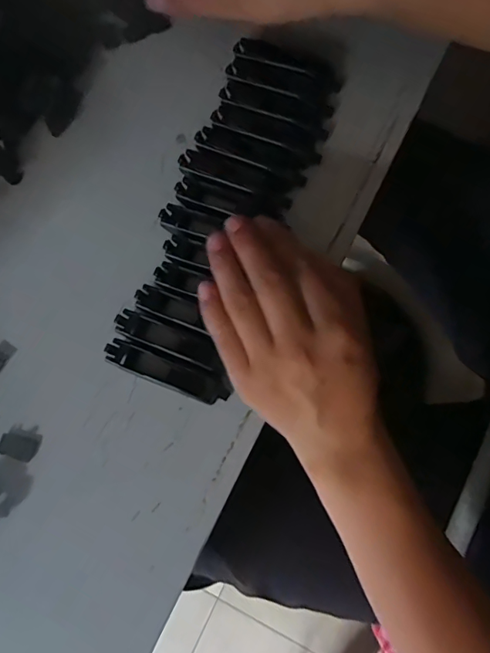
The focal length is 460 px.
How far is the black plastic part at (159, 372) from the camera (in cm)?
27.2
